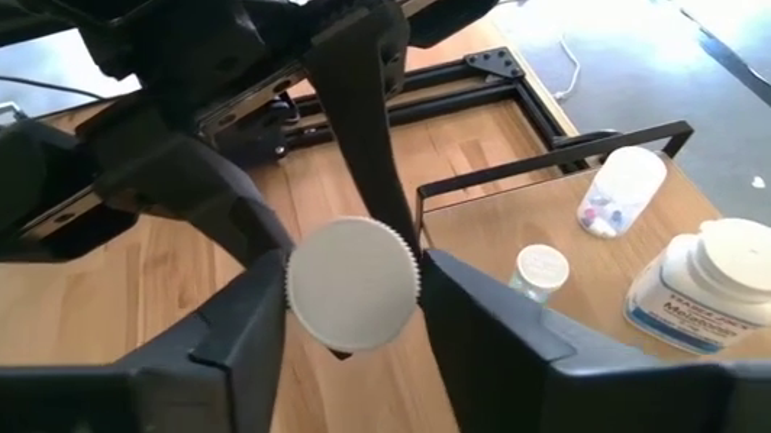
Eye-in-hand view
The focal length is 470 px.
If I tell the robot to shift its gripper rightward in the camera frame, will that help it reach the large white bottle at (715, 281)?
yes
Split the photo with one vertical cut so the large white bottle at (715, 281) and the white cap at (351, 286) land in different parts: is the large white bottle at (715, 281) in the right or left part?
right
